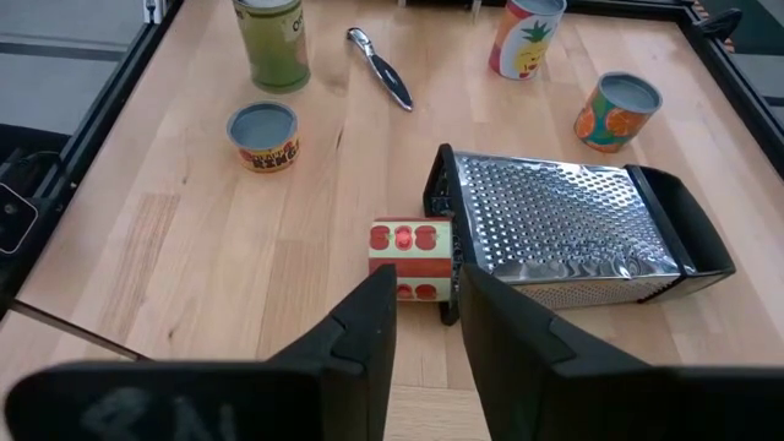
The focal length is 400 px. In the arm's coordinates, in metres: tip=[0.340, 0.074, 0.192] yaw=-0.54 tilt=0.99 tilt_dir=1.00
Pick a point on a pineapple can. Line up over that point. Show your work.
Pineapple can: at (512, 59)
Going straight down, the gripper lands at: (391, 418)
Error right in the picture: about 0.138 m
Error up in the picture: about 0.380 m
Picture right, in the arm's axes = (cos(yaw), sin(yaw)) = (cos(-0.54), sin(-0.54)) = (0.858, -0.514)
Picture up, in the arm's axes = (-sin(yaw), cos(yaw)) = (0.514, 0.858)
Move = error right * picture right + error up * picture up = 0.138 * (0.858, -0.514) + 0.380 * (0.514, 0.858) = (0.314, 0.255) m
Target = tip + move = (0.340, 0.074) + (0.314, 0.255) = (0.654, 0.329) m
Length of the move = sqrt(0.314^2 + 0.255^2) = 0.405 m
Lined up before the move (within 0.02 m)? 0.405 >= 0.02, so no
